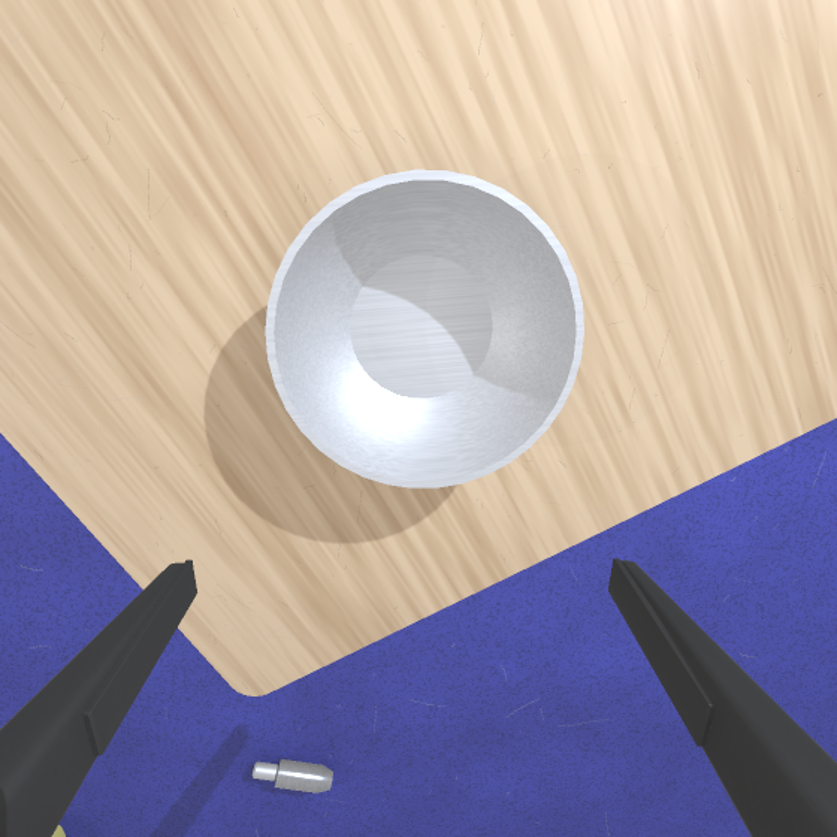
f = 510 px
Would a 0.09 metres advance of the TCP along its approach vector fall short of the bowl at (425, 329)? Yes.
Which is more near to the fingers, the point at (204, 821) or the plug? The plug.
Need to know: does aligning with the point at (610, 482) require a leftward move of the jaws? No.
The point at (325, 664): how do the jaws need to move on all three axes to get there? Left by 0.045 metres, down by 0.151 metres, forward by 0.125 metres.
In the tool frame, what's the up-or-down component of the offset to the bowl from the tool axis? Up by 0.032 metres.
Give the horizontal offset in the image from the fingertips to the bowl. Right by 0.009 metres.
